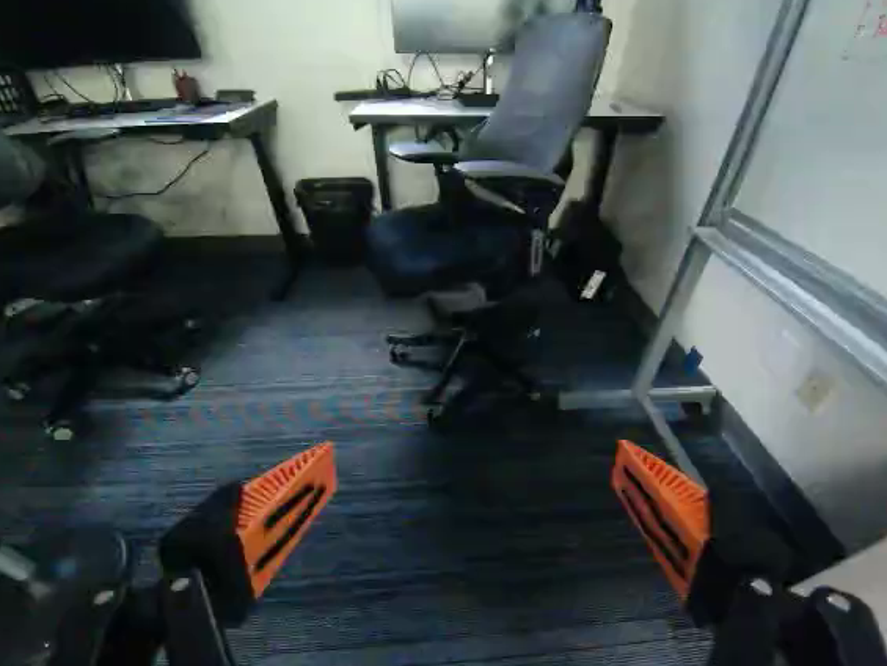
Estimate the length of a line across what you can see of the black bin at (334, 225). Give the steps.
Actual size ≈ 43.2 cm
Edge pixels: (334, 178), (334, 264)
Size in the image = 264 − 178 = 86 px
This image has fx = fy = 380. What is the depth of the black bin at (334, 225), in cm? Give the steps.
Distance = focal length × actual size ÷ size in the image = 380 × 43.2 ÷ 86 = 190.9 cm
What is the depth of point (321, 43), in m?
1.610
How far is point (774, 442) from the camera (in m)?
1.070
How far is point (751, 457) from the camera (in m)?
1.138
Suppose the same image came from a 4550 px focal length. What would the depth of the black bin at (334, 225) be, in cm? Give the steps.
Distance = focal length × actual size ÷ size in the image = 4550 × 43.2 ÷ 86 = 2285.6 cm
